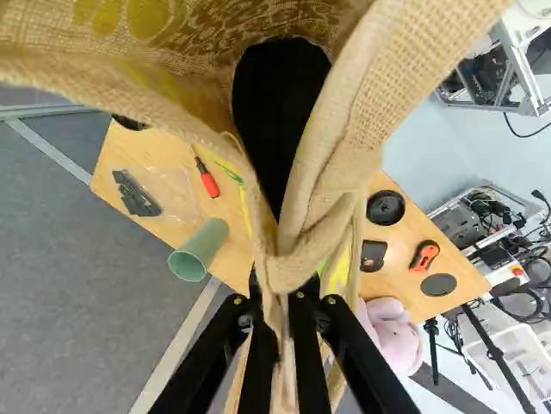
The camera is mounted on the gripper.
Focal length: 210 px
Prompt: distance from camera to point <398, 334>? (Unit: metres) Format: JSON
Response: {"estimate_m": 0.526}

Prompt: whether point <68, 200> is farther from the viewer than point <115, 348>
Format: JSON
Response: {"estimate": true}

Prompt: Is point <488, 109> or is point <77, 397> the farther one from the camera? Format: JSON
Response: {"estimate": "point <488, 109>"}

Prompt: Checking: how far is point <442, 174> from my camera right now? (Unit: metres) Format: JSON
Response: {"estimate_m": 1.100}

Prompt: Let me know the depth of point <52, 341>. (Unit: metres) Format: JSON
Response: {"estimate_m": 0.405}

Prompt: In the actual world, point <115, 348> is how far from point <488, 109>? (Unit: metres) Format: JSON
Response: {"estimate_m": 1.253}

Prompt: What is the true 3D distance from point <52, 341> to point <77, 397>? (Unit: metres) Format: JSON
Response: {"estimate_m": 0.124}

